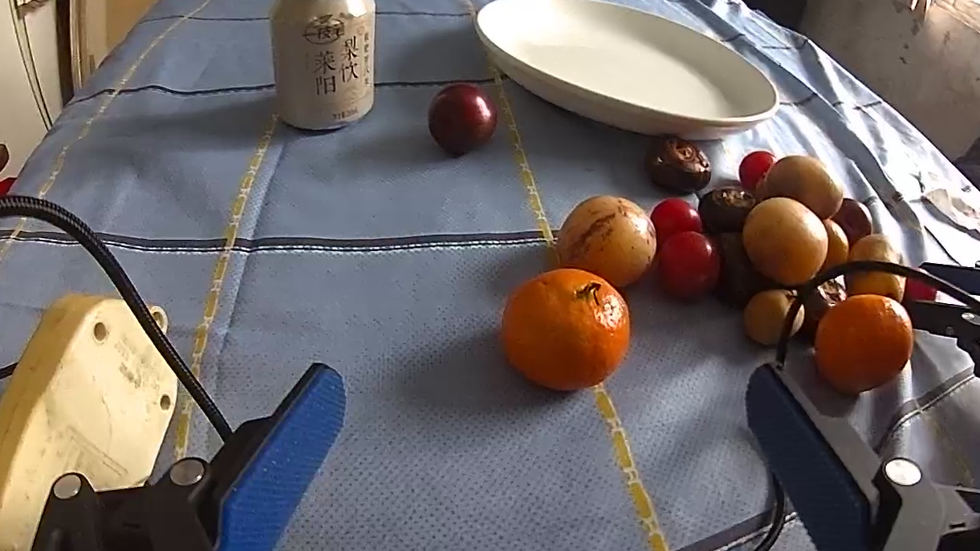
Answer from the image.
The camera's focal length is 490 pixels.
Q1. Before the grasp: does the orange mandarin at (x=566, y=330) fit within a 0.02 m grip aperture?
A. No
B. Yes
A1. A

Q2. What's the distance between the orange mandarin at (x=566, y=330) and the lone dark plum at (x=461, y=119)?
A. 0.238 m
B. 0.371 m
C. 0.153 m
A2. C

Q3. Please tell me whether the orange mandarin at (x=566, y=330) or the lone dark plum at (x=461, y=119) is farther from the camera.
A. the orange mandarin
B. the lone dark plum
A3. B

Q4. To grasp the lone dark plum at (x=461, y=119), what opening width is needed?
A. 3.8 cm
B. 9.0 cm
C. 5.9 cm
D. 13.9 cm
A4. A

